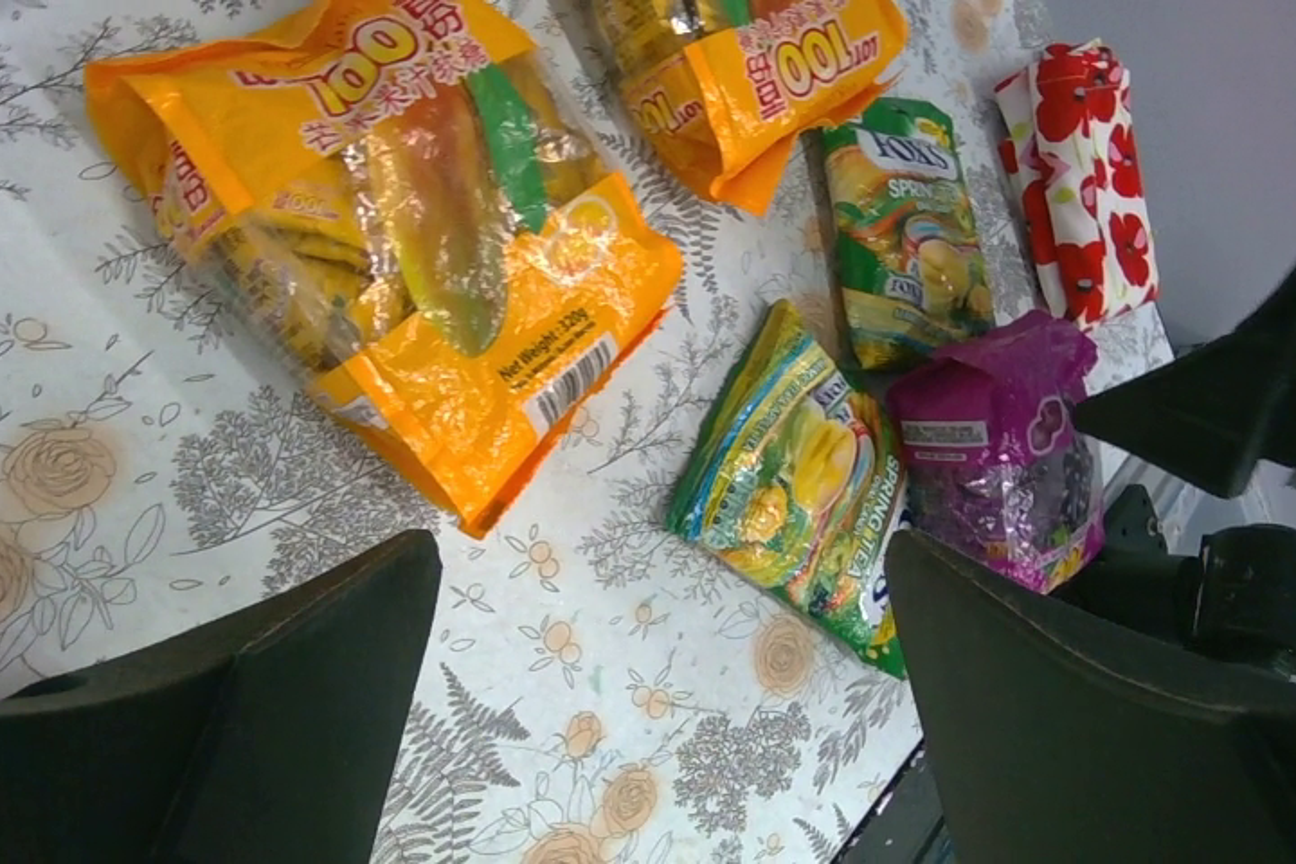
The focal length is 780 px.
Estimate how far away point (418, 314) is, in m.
0.241
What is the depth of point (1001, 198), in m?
0.535
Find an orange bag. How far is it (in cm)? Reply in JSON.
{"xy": [357, 161], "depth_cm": 22.5}
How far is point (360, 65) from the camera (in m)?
0.234
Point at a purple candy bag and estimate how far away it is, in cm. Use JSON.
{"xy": [1005, 472], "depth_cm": 38.4}
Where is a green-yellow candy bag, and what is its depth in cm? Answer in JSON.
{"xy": [792, 485], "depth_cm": 37.0}
